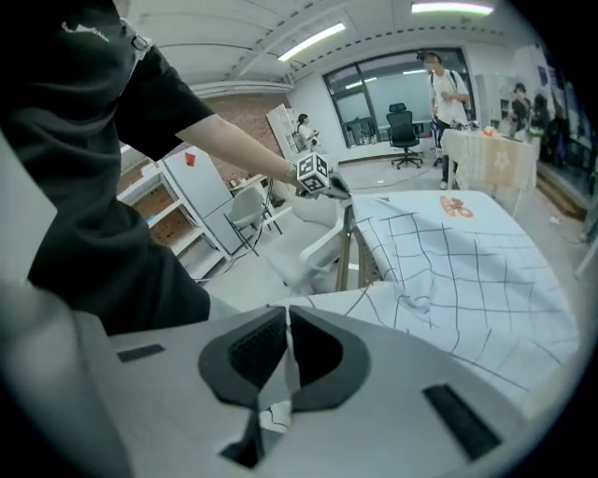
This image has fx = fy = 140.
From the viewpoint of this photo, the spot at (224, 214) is 1.60 metres away.
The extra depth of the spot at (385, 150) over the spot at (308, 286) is 1.76 metres.
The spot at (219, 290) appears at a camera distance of 1.53 metres.
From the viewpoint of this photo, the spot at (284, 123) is 2.59 metres away.
